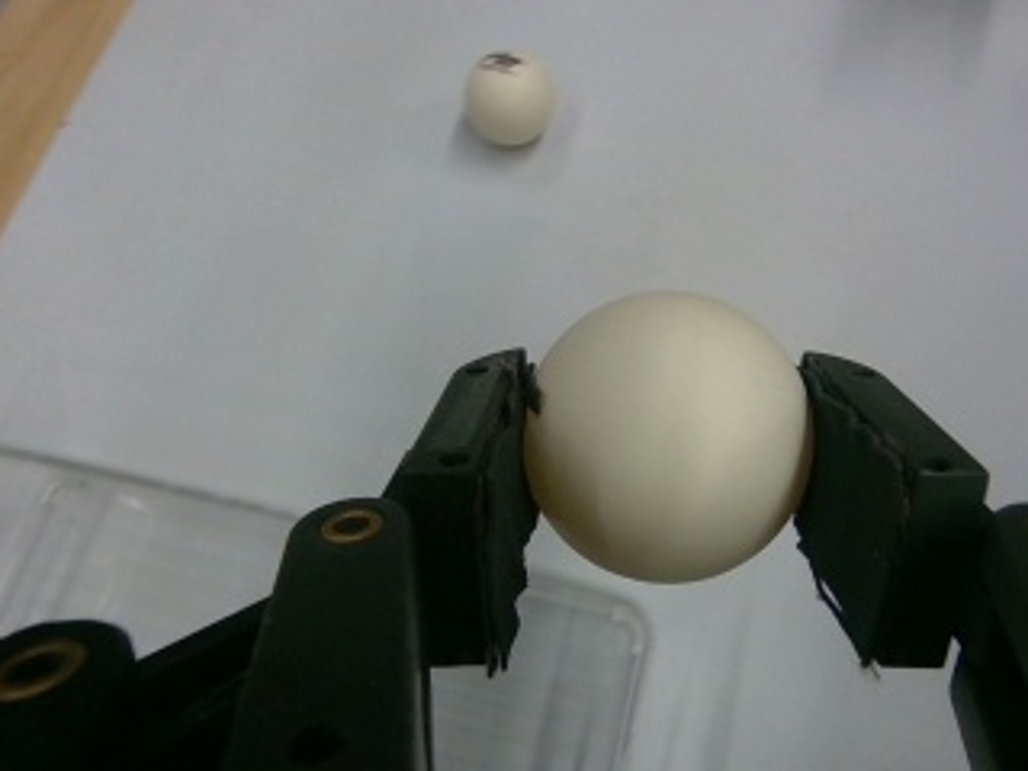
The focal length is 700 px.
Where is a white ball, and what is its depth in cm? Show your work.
Pixel: (509, 91)
Edge pixels: (510, 53), (510, 146)
Apparent size = 146 - 53 = 93 px
True size: about 3.8 cm
Depth = focal length * true size / apparent size = 700 * 3.8 / 93 = 28.6 cm
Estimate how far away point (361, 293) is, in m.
0.306
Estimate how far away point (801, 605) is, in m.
0.259
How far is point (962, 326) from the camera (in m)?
0.292
